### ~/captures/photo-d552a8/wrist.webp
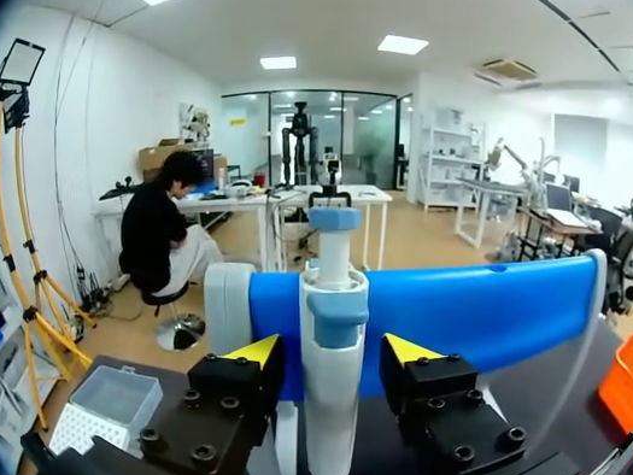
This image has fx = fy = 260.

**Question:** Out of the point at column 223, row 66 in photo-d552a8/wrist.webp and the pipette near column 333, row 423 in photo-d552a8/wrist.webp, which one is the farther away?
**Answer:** The point at column 223, row 66 in photo-d552a8/wrist.webp.

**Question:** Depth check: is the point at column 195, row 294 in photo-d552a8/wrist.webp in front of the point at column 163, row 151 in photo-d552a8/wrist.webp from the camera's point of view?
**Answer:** Yes.

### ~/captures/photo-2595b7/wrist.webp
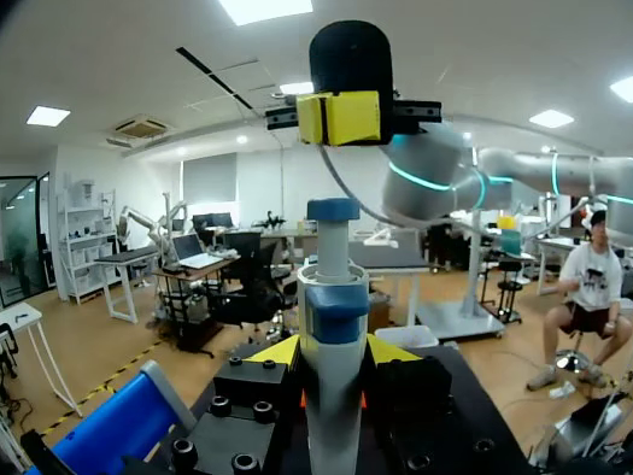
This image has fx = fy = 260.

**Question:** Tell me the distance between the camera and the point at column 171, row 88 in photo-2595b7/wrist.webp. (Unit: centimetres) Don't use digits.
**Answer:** Two hundred nineteen centimetres.

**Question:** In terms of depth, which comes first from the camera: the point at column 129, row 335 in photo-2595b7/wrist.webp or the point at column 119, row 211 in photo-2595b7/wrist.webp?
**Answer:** The point at column 129, row 335 in photo-2595b7/wrist.webp.

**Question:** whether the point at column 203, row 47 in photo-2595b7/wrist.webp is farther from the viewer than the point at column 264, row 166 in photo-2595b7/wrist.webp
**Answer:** No.

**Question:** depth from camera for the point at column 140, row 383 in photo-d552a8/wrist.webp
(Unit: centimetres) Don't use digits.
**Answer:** Twenty-six centimetres.

